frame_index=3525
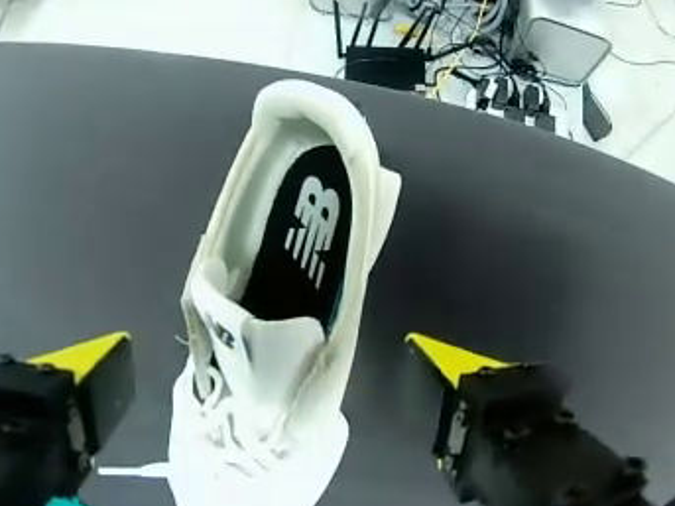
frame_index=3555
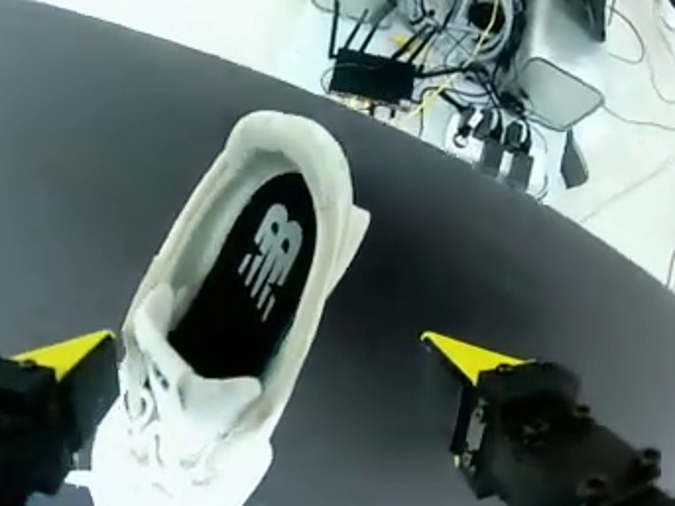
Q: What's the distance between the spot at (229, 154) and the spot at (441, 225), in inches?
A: ~6.0 inches
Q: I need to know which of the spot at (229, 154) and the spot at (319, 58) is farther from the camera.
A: the spot at (319, 58)
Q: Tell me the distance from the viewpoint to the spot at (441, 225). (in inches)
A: ~10.8 inches
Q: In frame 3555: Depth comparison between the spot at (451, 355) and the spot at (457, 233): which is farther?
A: the spot at (457, 233)
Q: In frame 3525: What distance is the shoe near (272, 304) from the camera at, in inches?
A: ~9.1 inches
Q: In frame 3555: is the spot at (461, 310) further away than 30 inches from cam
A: no
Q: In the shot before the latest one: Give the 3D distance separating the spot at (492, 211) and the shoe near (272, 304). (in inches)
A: ~6.2 inches
